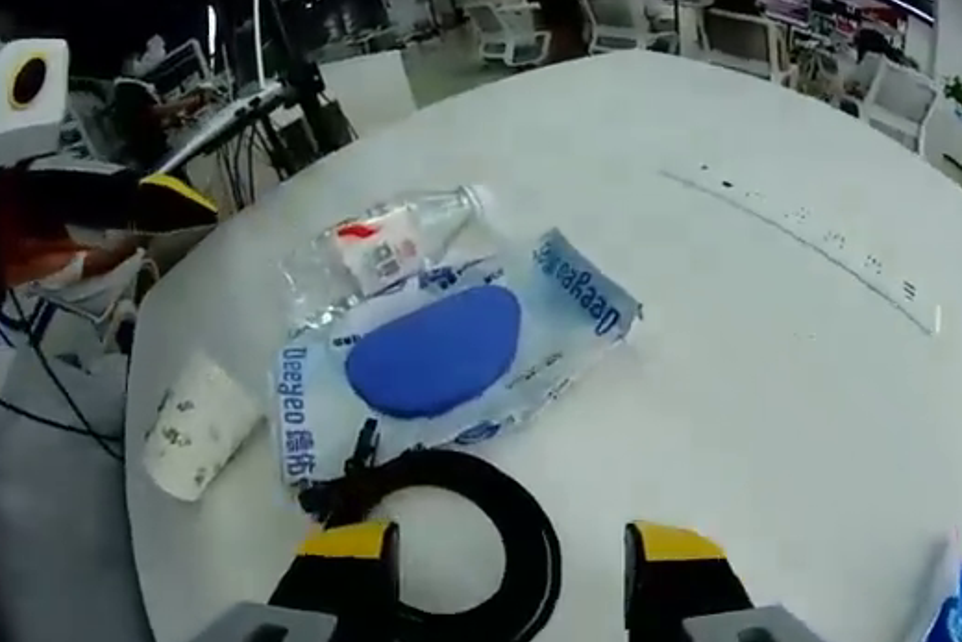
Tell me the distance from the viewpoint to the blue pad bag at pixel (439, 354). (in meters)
0.216 meters
